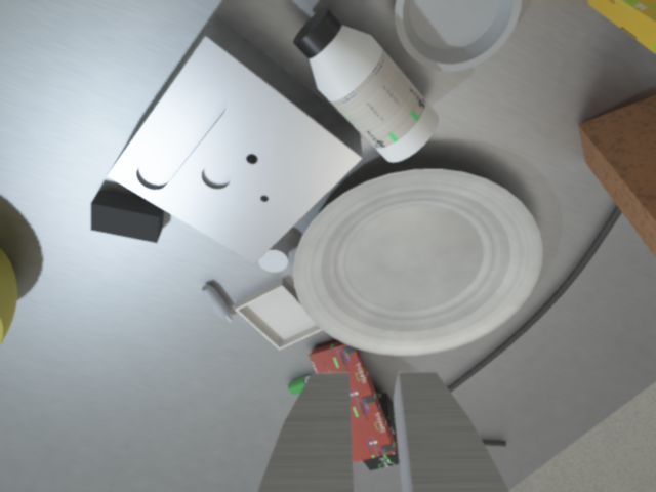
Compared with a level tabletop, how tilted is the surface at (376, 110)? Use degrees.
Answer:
1°.
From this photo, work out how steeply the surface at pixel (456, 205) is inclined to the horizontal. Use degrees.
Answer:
21°.
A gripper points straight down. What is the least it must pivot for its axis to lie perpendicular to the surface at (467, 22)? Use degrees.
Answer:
0°.
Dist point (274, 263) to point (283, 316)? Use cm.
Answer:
8.5 cm.
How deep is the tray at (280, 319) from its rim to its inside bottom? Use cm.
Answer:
0.8 cm.
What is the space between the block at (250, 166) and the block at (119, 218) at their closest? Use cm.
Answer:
2.6 cm.
